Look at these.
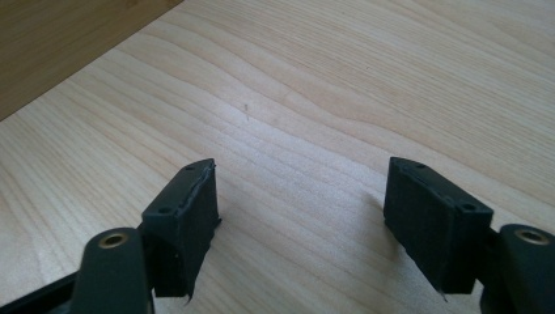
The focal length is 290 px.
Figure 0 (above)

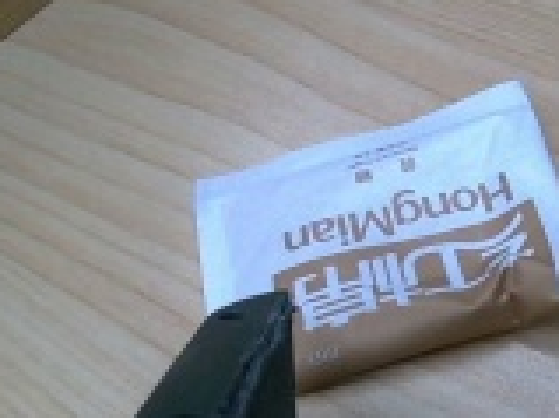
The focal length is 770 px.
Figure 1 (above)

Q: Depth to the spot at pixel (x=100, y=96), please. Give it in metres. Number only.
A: 0.170
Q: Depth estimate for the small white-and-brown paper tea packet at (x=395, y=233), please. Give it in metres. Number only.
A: 0.122
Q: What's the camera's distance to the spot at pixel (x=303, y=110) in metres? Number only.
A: 0.154
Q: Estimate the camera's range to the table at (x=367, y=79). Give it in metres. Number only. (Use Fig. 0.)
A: 0.142
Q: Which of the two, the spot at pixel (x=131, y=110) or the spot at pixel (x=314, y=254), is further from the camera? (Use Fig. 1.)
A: spot at pixel (x=131, y=110)
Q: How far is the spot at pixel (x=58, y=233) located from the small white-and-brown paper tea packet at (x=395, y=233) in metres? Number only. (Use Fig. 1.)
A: 0.064
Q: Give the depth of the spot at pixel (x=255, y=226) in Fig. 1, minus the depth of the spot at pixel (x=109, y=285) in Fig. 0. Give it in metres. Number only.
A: 0.086
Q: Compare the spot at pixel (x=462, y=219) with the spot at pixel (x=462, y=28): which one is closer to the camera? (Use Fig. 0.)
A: spot at pixel (x=462, y=219)
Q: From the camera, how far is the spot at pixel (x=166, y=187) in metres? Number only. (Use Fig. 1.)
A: 0.150
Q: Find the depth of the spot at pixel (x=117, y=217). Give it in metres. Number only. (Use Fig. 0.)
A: 0.106
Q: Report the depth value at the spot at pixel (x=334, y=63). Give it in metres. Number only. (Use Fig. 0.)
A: 0.148
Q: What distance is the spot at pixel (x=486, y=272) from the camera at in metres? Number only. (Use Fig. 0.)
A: 0.064
